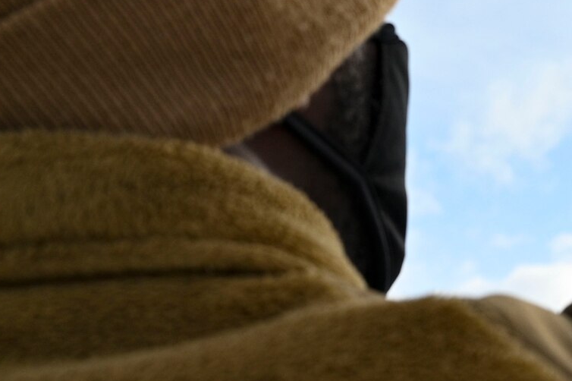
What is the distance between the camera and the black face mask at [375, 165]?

0.836 m

